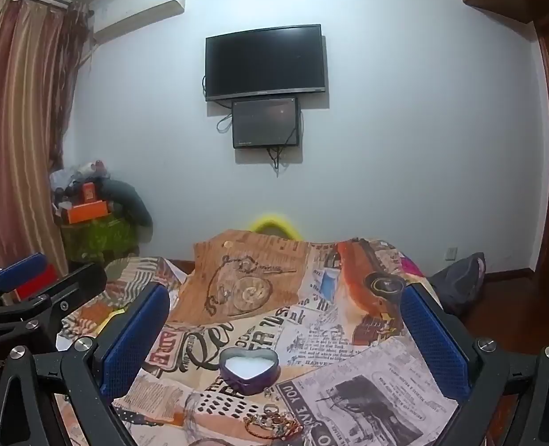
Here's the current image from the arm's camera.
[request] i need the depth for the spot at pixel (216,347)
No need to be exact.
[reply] 0.5m
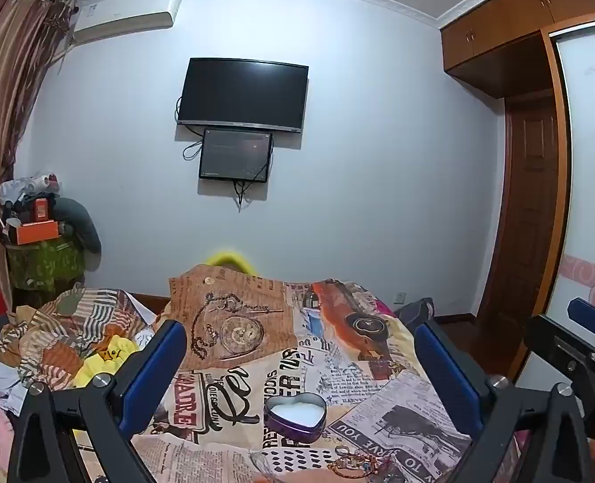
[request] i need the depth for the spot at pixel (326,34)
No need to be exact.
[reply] 1.4m
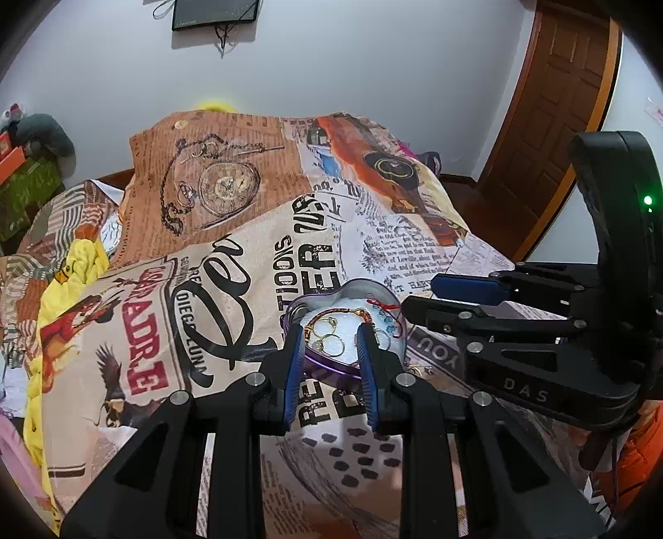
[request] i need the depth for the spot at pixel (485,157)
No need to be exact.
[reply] 1.8m
